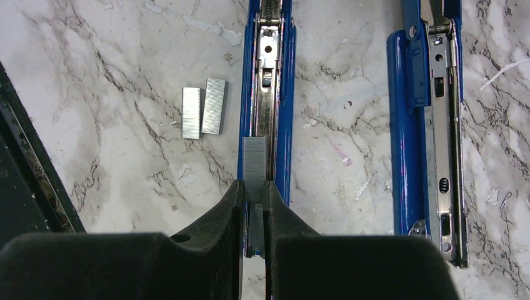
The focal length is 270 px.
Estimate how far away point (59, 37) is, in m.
0.18
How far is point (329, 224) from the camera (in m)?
0.19
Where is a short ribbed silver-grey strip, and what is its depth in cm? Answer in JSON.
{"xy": [215, 84], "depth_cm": 17.3}
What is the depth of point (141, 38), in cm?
17.7
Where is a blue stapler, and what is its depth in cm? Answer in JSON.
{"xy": [424, 46], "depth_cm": 14.3}
